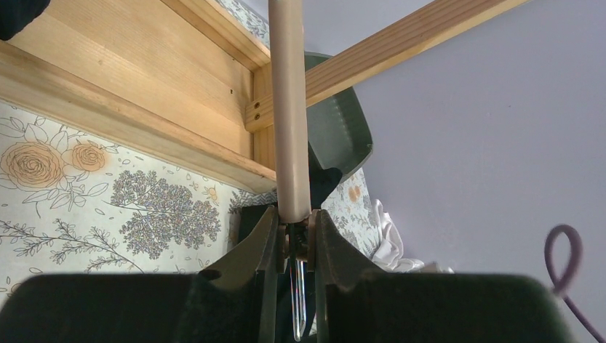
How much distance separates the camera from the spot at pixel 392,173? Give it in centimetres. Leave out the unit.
89.1
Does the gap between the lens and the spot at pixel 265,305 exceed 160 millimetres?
nope
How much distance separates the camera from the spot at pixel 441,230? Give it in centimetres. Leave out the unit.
80.6
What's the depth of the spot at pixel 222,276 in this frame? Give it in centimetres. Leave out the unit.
7.2
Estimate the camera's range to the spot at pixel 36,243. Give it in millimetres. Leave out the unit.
230
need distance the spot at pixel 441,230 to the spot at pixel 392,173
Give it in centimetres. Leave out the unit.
20.0
